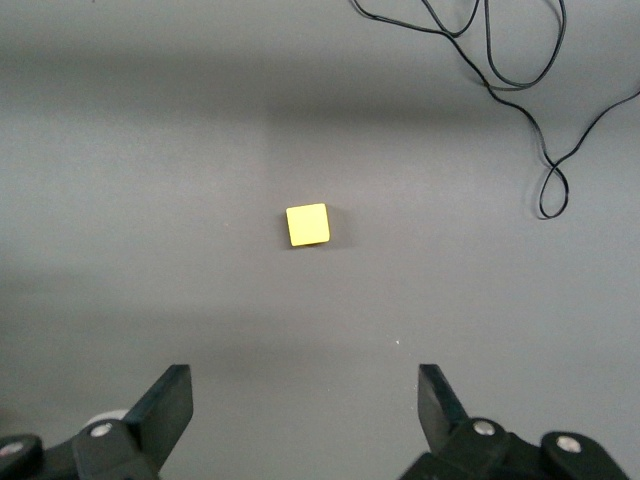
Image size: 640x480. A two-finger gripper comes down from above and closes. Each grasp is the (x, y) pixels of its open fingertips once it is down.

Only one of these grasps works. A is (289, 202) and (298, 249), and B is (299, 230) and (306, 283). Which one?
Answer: A

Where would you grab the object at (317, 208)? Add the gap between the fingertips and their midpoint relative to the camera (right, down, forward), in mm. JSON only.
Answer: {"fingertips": [[284, 227], [335, 220]], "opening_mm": 72, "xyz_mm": [-18, -24, 537]}

